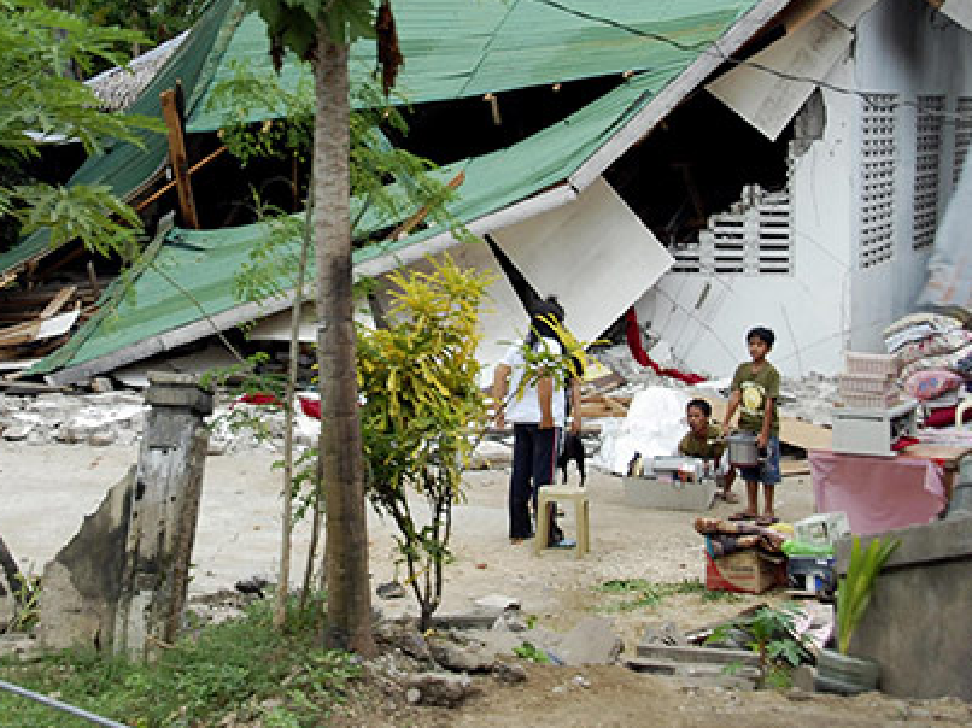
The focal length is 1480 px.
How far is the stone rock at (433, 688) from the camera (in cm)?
568.4
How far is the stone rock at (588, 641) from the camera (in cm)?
677.3
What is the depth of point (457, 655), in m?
6.125
